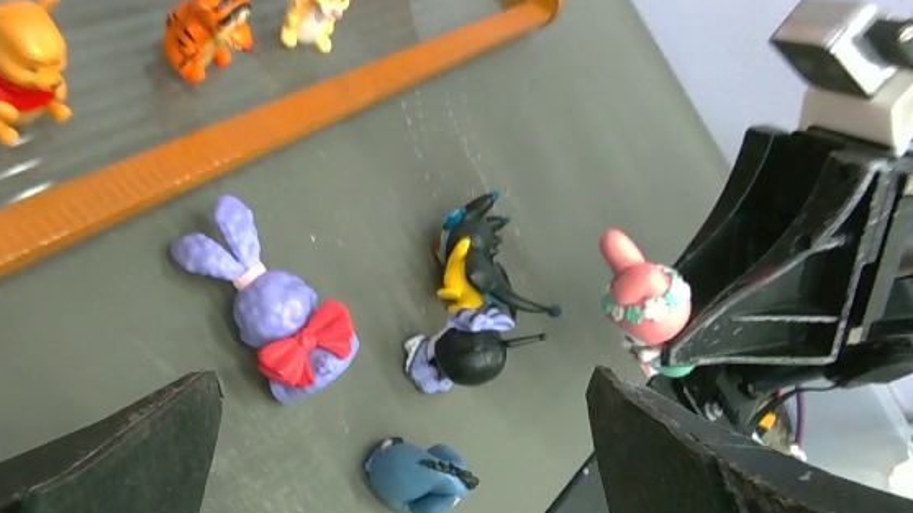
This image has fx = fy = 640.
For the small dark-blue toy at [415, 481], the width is 4.2 cm.
